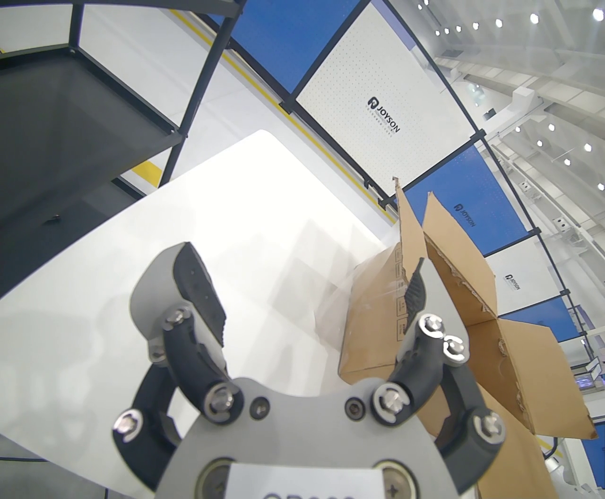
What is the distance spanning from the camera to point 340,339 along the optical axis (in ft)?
1.243

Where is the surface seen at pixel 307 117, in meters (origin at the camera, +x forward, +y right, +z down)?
(2.186, -0.001, -1.301)

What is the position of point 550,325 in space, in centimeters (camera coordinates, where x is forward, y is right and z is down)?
(324.6, 383.1, 120.7)

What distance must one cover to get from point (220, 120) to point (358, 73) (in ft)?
4.225

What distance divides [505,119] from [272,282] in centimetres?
650.4

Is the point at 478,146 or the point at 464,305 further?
the point at 478,146

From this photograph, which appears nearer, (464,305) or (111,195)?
(464,305)

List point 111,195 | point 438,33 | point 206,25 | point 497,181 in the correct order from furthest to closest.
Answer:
point 438,33 → point 497,181 → point 206,25 → point 111,195

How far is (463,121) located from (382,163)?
783mm

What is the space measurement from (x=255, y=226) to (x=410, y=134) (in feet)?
7.591

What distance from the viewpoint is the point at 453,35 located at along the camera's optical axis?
4605 mm

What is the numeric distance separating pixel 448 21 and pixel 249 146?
276.14 inches

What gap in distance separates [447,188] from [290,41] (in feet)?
6.721

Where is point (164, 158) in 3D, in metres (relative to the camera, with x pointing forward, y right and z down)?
(1.036, -0.680, -0.434)

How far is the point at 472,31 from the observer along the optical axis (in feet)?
14.598

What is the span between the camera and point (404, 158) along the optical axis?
2279 mm

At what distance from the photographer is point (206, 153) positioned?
1208 mm

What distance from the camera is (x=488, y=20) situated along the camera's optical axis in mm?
4114

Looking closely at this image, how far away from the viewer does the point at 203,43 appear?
170.8cm

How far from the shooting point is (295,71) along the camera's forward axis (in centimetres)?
194.1

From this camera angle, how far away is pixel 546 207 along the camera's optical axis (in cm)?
453.6

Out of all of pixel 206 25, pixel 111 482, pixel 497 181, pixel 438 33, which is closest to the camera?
pixel 111 482

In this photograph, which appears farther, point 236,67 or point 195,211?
point 236,67
